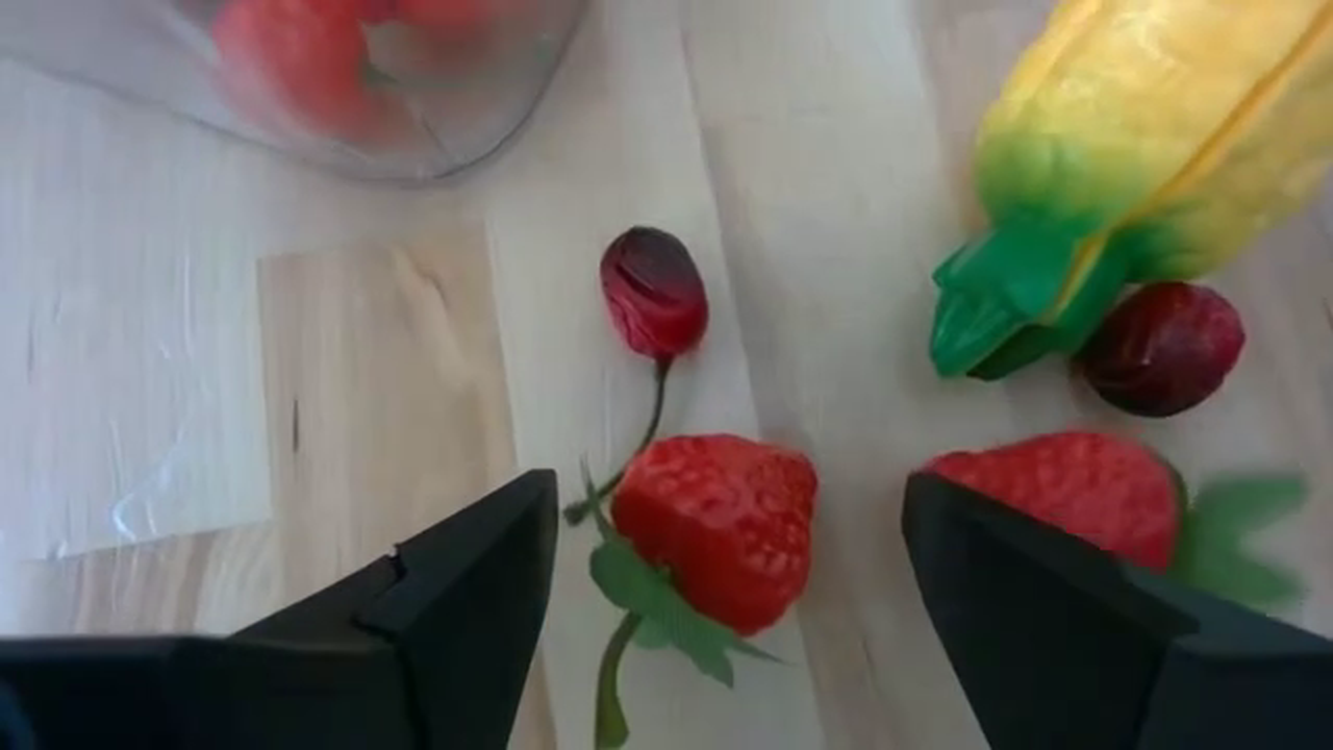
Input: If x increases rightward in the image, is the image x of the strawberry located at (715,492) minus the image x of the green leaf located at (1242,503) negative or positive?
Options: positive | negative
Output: negative
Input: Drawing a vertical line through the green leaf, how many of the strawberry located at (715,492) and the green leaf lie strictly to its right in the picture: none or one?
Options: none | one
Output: none
